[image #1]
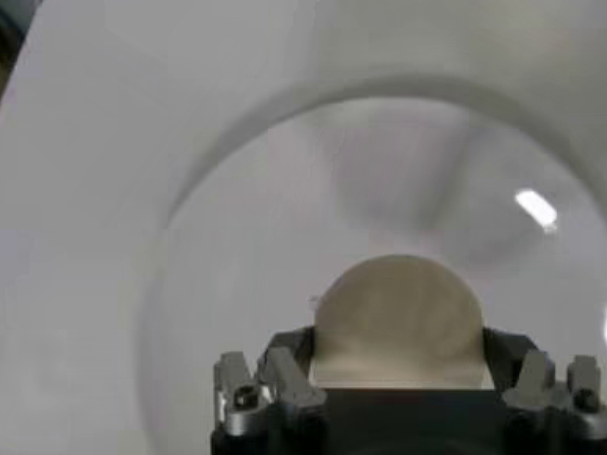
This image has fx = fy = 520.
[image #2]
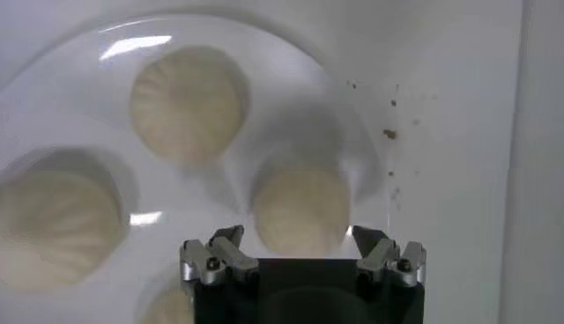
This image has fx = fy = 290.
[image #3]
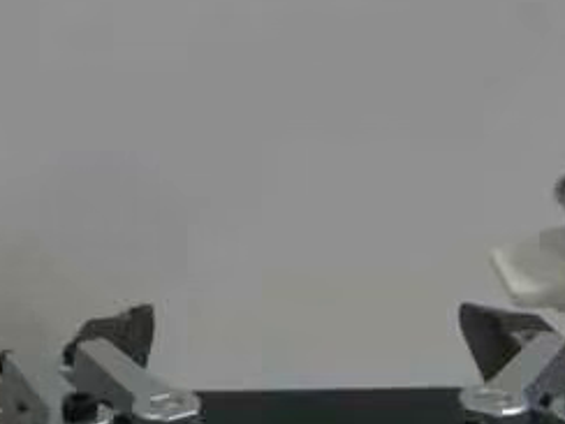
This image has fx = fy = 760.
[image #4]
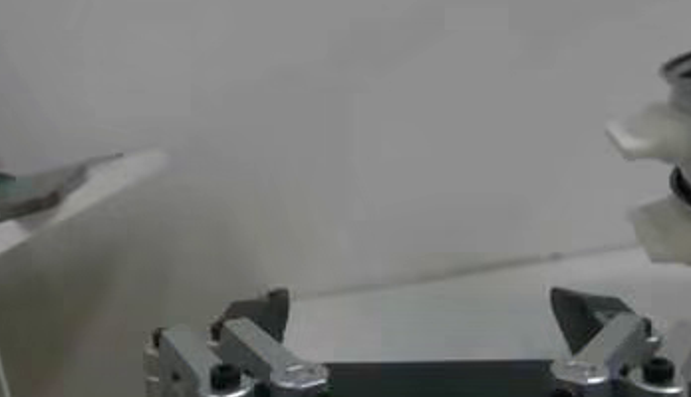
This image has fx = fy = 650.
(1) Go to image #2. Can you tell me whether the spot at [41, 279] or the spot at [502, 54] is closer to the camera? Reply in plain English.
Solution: That's the spot at [41, 279].
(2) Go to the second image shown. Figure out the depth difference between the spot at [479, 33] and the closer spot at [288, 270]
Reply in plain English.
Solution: by 14.0 cm
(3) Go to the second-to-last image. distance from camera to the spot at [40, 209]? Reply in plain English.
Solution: 72.2 cm or so.
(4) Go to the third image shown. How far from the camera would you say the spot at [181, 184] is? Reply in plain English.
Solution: Close to 70.5 cm.
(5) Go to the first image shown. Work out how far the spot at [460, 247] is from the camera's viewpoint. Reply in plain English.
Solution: It's roughly 33.9 cm from the lens.
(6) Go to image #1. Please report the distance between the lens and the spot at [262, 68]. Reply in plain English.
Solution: It's about 33.4 cm away.
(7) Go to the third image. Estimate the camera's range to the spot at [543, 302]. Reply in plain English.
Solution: About 33.8 cm.
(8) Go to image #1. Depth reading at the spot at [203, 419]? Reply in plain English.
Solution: 36.8 cm from the camera.
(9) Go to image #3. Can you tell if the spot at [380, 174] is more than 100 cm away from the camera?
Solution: No
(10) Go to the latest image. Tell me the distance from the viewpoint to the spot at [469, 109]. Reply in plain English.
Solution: Around 69.6 cm.
